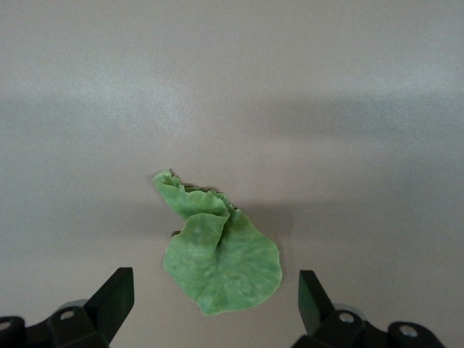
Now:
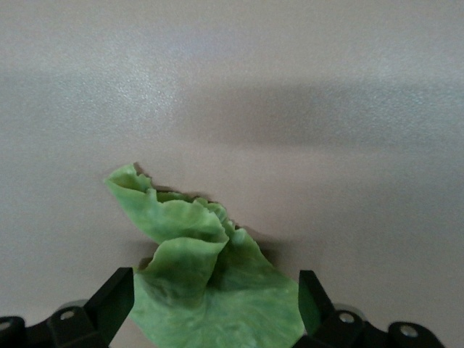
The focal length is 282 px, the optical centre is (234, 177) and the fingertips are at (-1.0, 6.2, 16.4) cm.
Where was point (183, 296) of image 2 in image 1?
[202, 252]
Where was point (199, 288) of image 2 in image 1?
[212, 246]
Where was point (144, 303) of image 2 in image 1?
[176, 260]
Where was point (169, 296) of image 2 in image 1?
[193, 252]
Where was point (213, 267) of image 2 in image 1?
[221, 233]
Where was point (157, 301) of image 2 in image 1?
[185, 256]
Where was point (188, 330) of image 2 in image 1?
[205, 278]
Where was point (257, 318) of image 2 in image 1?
[251, 270]
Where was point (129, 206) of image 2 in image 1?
[167, 196]
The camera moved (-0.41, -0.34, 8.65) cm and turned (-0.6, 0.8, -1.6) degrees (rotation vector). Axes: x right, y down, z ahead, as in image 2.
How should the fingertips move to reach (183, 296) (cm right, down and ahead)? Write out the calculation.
Match in image 1: (202, 252)
Lens distortion: small
Corrected for the turn = (202, 252) rotated by (0.6, -0.8, 1.6) degrees = (196, 248)
Shift in y = 248 − 296 = -48 px
Pixels from centre = 248 − 177 = 71 px
Depth = (focal length × move down − pixels from centre × move ahead) ÷ shift = (282 × (-0.34) − 71 × 8.65) ÷ (-48) = (-95.88 − 614.15) ÷ (-48) = -710.03 ÷ (-48) = 14.8 cm
Right of the camera = (x − centre x) × depth ÷ focal length = (183 − 234) × 14.8 ÷ 282 = -2.7 cm
Down from the camera = (y − centre y) × depth ÷ focal length = (296 − 177) × 14.8 ÷ 282 = 6.2 cm
From the fingertips = (right, down, depth) − fingertips = (-2.7, 6.2, 14.8) − (-1.0, 6.2, 16.4) = (-1.7, 0.0, -1.6) cm
If I closed now, would that point be between the fingertips? yes
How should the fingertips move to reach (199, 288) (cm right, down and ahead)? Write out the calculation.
Match in image 1: (212, 246)
Lens distortion: small
Corrected for the turn = (212, 246) rotated by (0.6, -0.8, 1.6) degrees = (206, 242)
Shift in y = 242 − 288 = -46 px
Pixels from centre = 242 − 177 = 65 px
Depth = (focal length × move down − pixels from centre × move ahead) ÷ shift = (282 × (-0.34) − 65 × 8.65) ÷ (-46) = (-95.88 − 562.25) ÷ (-46) = -658.13 ÷ (-46) = 14.3 cm
Right of the camera = (x − centre x) × depth ÷ focal length = (199 − 234) × 14.3 ÷ 282 = -1.8 cm
Down from the camera = (y − centre y) × depth ÷ focal length = (288 − 177) × 14.3 ÷ 282 = 5.6 cm
From the fingertips = (right, down, depth) − fingertips = (-1.8, 5.6, 14.3) − (-1.0, 6.2, 16.4) = (-0.8, -0.6, -2.1) cm
If I closed now, would that point be between the fingertips? yes
